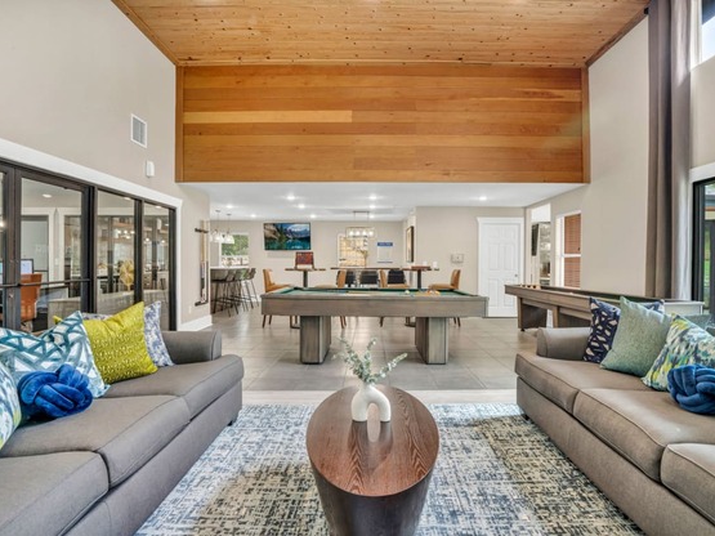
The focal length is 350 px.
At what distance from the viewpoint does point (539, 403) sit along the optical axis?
244 cm

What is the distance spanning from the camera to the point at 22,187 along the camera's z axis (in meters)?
3.17

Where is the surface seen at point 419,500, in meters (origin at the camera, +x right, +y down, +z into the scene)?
(0.23, 0.85, 1.29)

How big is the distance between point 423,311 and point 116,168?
399 cm

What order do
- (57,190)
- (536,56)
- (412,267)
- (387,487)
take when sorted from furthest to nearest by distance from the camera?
(412,267) → (536,56) → (57,190) → (387,487)

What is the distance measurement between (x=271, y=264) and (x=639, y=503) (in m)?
10.9

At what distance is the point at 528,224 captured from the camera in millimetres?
7561

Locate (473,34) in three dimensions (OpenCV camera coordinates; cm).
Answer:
(153, -307, 457)

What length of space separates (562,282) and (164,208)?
22.3 feet

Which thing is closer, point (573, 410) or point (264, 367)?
point (573, 410)

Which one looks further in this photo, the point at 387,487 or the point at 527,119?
the point at 527,119

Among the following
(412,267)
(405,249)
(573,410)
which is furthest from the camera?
(405,249)

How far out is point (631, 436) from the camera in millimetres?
1582

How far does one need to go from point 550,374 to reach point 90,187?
4782mm

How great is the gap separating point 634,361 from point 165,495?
290 cm

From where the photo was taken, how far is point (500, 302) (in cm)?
765

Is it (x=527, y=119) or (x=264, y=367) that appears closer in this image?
(x=264, y=367)

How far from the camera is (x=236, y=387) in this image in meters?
2.69

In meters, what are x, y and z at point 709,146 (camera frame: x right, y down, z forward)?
(3.44, -1.19, 3.28)

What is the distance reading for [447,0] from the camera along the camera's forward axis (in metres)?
3.98

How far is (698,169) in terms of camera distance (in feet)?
11.1

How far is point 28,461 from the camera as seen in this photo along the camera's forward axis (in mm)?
1352

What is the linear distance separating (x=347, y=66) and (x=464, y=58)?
1747mm
